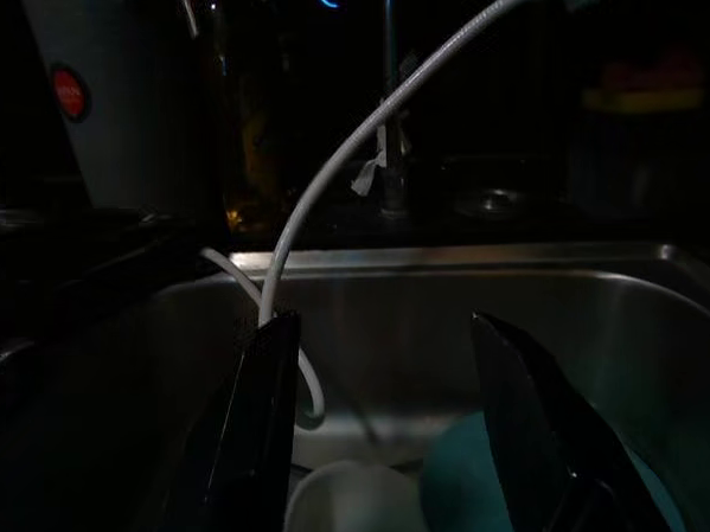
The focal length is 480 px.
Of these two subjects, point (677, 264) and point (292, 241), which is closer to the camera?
point (292, 241)

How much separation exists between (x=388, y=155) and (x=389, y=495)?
307 mm

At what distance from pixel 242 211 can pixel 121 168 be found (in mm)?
120

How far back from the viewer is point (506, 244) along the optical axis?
47.0 cm

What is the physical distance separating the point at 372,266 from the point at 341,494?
20.7 cm

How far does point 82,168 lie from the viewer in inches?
16.88

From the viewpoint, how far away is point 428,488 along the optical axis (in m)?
0.443

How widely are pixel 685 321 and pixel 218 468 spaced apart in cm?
43.0

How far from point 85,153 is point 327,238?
0.231m

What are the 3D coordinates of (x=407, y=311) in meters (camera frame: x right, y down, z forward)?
(0.051, 0.043, 0.474)

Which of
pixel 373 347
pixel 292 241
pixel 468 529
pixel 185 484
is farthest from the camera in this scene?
pixel 373 347

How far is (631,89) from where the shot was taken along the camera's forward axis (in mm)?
417

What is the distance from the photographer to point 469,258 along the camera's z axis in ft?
1.519

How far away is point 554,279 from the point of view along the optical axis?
0.446 metres

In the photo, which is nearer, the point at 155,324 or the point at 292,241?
the point at 292,241

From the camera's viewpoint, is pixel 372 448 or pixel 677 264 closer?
pixel 677 264

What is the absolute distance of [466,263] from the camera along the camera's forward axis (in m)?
0.460

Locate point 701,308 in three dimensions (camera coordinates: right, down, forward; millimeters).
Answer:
(270, 33, 380)

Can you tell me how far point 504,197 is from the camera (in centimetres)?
50.9

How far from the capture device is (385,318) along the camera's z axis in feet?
1.571

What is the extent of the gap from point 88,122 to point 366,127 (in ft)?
0.769

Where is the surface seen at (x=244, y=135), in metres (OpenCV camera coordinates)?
(-0.105, -0.124, 0.454)

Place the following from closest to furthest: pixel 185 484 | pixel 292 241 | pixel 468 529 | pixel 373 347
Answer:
pixel 185 484
pixel 292 241
pixel 468 529
pixel 373 347
